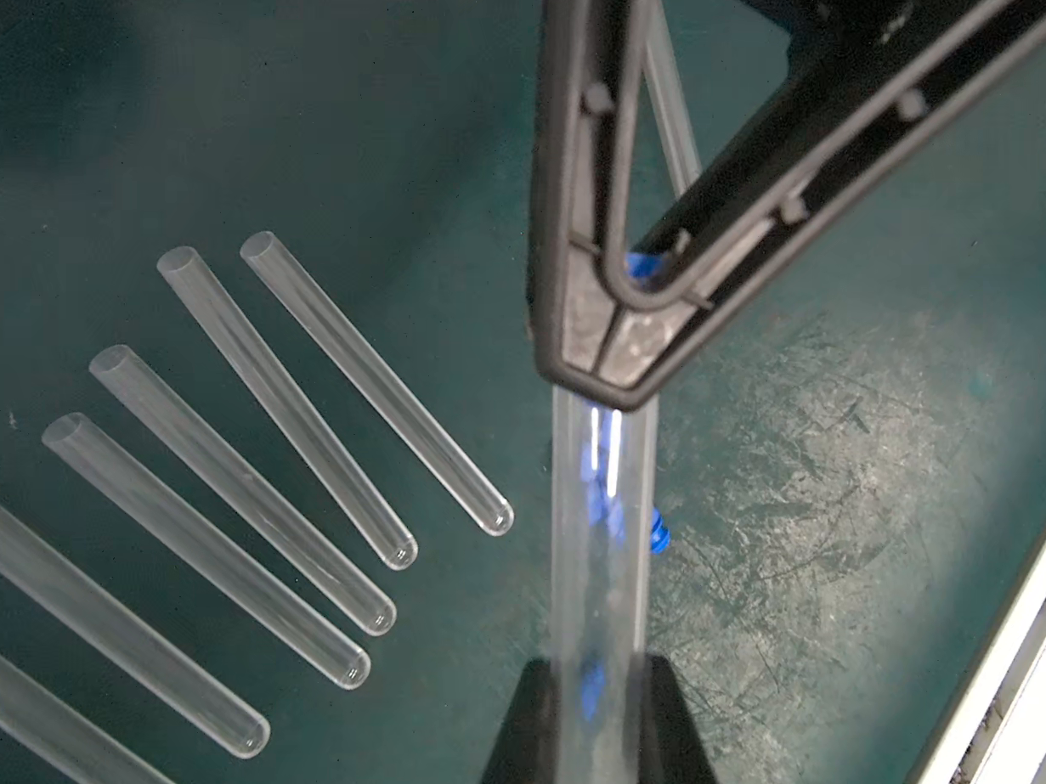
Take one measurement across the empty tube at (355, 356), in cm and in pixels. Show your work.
Physical span ≈ 15.5 cm
Opposite edges: (251, 237), (507, 530)
Apparent span = √((507 − 251)² + (530 − 237)²) = 389 px
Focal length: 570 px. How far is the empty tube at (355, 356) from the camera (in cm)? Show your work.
Distance = focal length × physical span ÷ apparent span = 570 × 15.5 ÷ 389 = 22.7 cm
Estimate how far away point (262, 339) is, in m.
0.23
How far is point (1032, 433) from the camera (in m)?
0.25
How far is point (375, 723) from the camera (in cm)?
22.1
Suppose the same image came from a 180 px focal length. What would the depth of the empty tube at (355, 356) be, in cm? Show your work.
Distance = focal length × physical span ÷ apparent span = 180 × 15.5 ÷ 389 = 7.2 cm
